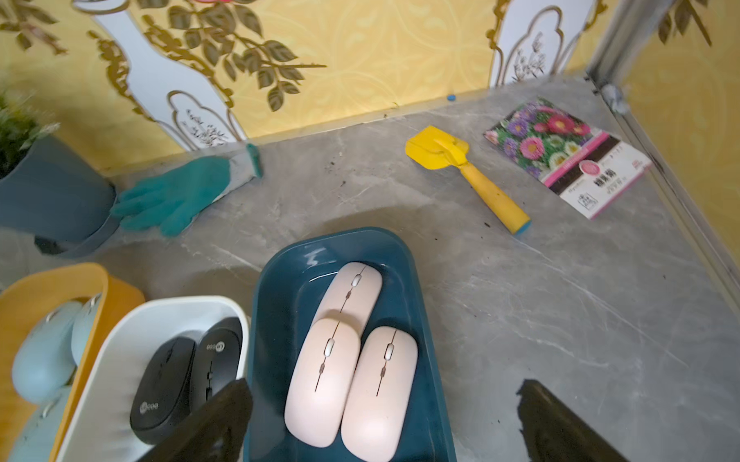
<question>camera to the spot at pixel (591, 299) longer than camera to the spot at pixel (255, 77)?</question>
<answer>no</answer>
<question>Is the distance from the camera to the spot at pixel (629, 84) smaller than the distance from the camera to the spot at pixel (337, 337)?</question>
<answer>no</answer>
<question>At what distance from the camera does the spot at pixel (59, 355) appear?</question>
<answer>The spot at pixel (59, 355) is at a depth of 33.7 cm.</answer>
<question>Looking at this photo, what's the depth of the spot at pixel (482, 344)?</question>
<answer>The spot at pixel (482, 344) lies at roughly 28.3 cm from the camera.</answer>
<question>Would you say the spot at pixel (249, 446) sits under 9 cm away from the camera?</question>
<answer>no</answer>
